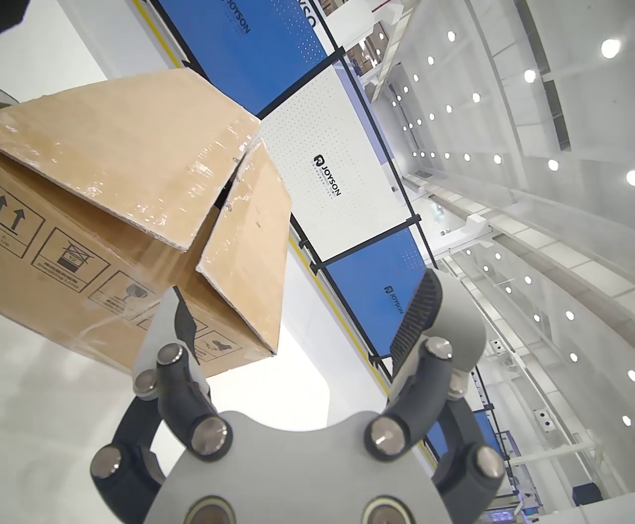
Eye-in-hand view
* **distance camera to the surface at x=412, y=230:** 2514mm
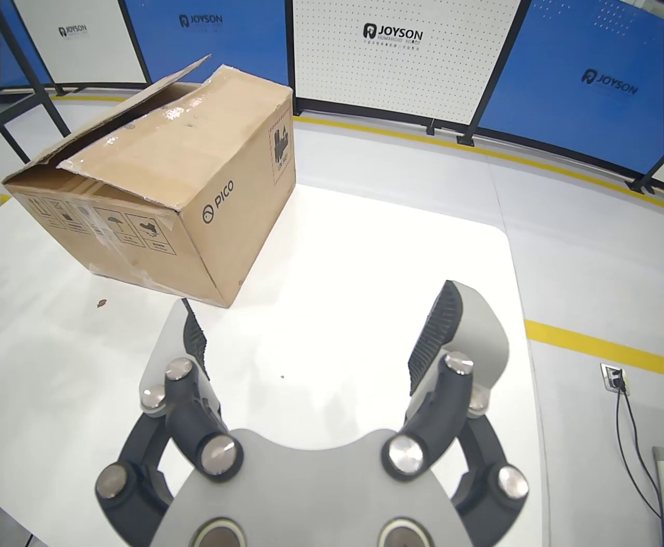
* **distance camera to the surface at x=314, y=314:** 340mm
